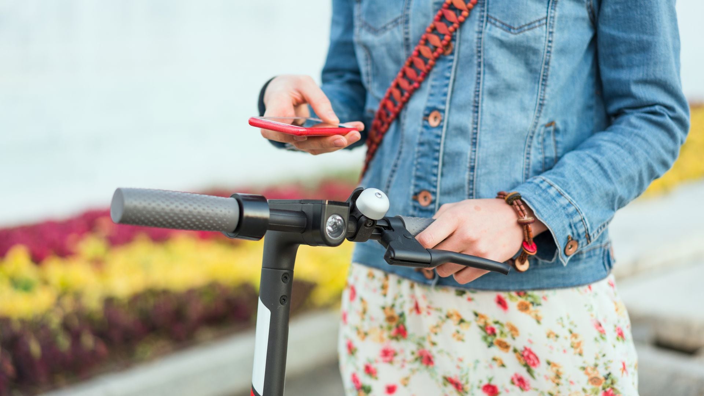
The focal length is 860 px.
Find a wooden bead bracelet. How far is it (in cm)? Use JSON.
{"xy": [527, 230], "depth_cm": 92.0}
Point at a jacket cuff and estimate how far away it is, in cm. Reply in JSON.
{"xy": [555, 220], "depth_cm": 92.1}
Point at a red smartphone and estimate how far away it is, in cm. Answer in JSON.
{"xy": [300, 125], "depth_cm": 95.5}
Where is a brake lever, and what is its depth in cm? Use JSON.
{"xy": [426, 257], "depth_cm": 80.0}
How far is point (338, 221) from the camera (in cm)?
80.4
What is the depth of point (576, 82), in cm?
101.2
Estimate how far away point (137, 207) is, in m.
0.718
